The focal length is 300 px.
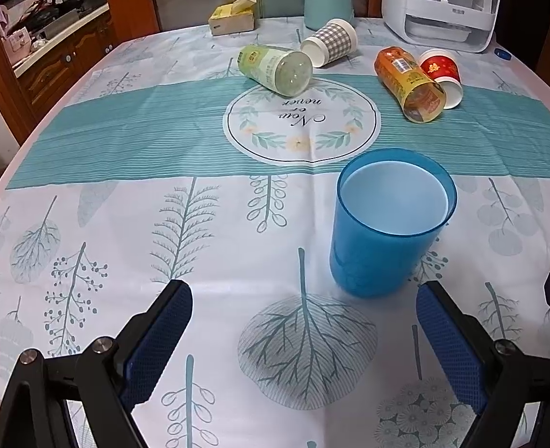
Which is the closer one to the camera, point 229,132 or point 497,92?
point 229,132

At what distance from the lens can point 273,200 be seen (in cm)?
28.3

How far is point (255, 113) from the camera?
0.371 m

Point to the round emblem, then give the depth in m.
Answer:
[299, 122], 0.350 m

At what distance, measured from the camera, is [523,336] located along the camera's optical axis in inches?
6.86

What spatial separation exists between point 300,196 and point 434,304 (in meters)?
0.200

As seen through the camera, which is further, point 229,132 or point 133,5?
point 133,5

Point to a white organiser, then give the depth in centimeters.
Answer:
(442,5), 40.5 centimeters

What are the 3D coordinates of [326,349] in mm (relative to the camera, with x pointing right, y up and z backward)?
(35, -91, -198)

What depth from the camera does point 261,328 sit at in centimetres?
21.3

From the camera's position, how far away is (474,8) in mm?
415

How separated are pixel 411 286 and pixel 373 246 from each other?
100 mm

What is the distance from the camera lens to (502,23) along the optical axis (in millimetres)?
1566

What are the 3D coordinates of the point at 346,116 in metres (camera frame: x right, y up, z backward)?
(0.089, 0.136, -0.353)

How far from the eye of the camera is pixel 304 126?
1.132 feet

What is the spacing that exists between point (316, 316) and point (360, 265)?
0.063 m

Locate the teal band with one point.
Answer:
[133, 136]

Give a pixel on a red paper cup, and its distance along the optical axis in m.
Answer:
(442, 76), 0.324 m

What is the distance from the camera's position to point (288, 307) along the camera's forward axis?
0.722 ft

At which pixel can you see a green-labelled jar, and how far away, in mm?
(276,68), 344 mm

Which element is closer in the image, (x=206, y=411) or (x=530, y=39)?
(x=206, y=411)

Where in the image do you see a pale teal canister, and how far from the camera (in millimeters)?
(328, 0), 486 millimeters

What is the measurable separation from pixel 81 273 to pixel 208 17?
2.488 feet
